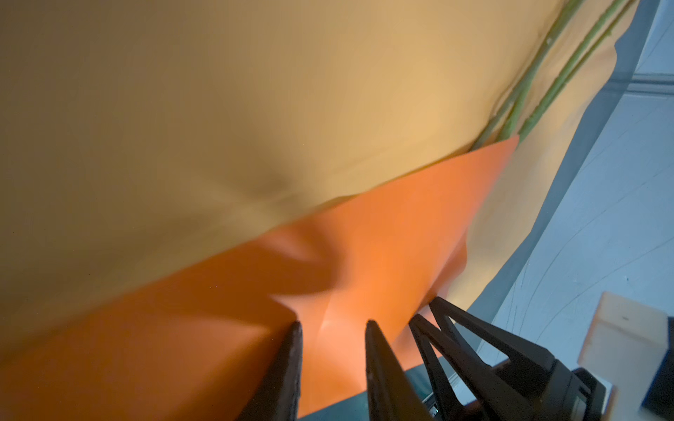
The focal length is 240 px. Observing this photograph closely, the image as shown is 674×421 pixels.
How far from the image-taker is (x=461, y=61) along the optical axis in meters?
0.087

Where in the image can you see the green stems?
(525,91)

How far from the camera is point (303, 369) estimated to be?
0.108m

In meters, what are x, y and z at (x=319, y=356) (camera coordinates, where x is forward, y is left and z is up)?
(0.112, 0.007, -0.069)

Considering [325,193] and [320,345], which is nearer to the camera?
[325,193]

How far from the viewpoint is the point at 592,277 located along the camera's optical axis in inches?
20.73

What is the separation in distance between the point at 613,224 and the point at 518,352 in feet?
1.991

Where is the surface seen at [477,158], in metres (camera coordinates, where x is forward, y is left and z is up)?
(0.119, -0.073, 0.021)

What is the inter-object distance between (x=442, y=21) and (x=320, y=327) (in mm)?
116

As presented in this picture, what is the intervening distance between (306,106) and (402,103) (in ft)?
0.115

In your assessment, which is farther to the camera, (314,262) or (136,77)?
(314,262)

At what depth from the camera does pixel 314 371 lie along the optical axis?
0.115 m

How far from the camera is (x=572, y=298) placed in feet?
1.777

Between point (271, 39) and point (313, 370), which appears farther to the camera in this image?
point (313, 370)

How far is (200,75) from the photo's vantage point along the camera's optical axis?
4.6cm

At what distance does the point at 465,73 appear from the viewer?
3.57 inches

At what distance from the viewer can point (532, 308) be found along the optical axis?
58.3 cm
